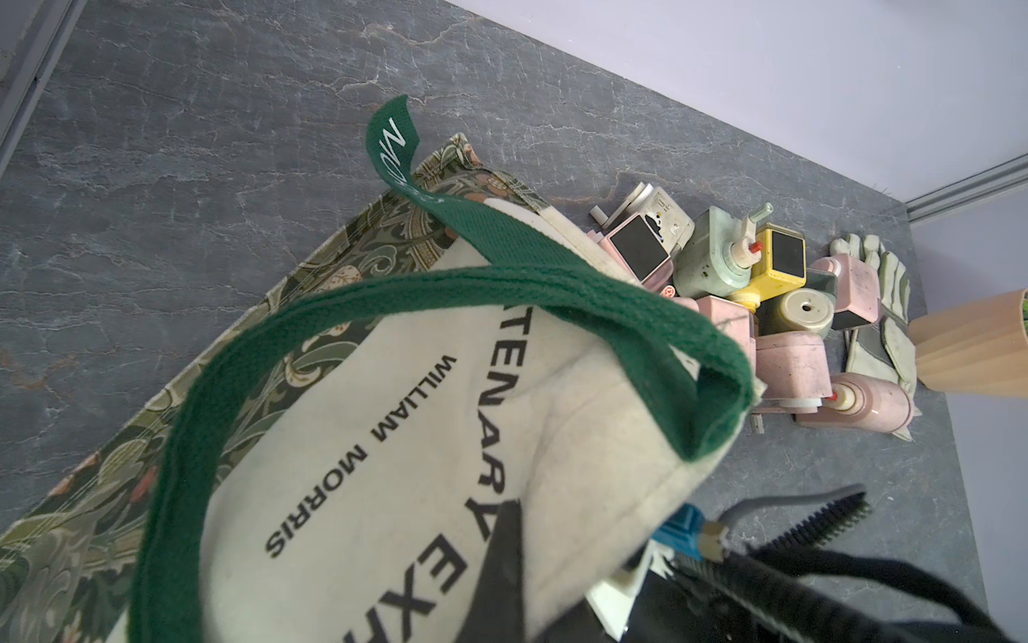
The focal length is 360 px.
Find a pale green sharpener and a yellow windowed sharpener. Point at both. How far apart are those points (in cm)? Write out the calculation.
Pale green sharpener: pixel (708, 273), depth ≈ 35.9 cm
Yellow windowed sharpener: pixel (779, 271), depth ≈ 35.9 cm
Difference across the image ≈ 7.2 cm
Depth difference = 35.9 - 35.9 = 0.0 cm
Straight-line distance = √(difference across the image² + depth difference²) = √(7.2² + 0.0²) = 7.2 cm
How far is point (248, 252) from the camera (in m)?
0.283
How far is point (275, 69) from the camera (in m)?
0.318
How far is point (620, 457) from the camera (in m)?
0.085
